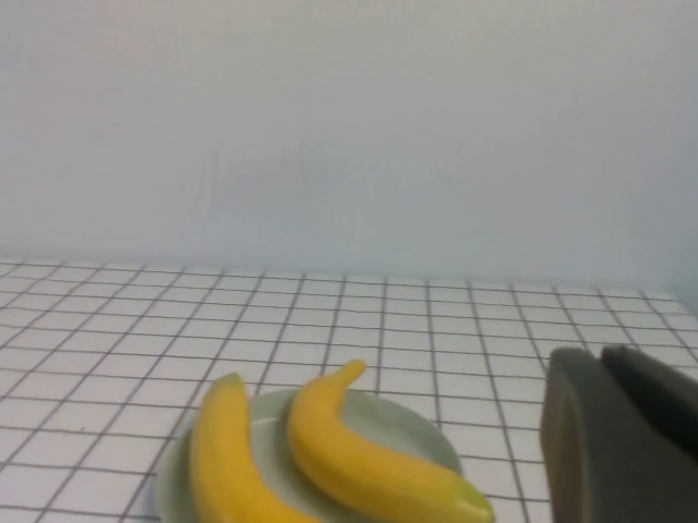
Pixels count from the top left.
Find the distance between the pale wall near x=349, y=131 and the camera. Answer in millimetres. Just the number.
768
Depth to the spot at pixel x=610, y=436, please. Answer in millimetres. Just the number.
91
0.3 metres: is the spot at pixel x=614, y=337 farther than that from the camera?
yes
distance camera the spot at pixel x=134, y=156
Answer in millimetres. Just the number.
800
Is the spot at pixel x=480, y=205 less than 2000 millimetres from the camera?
yes
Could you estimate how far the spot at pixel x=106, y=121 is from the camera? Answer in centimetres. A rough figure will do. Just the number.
78
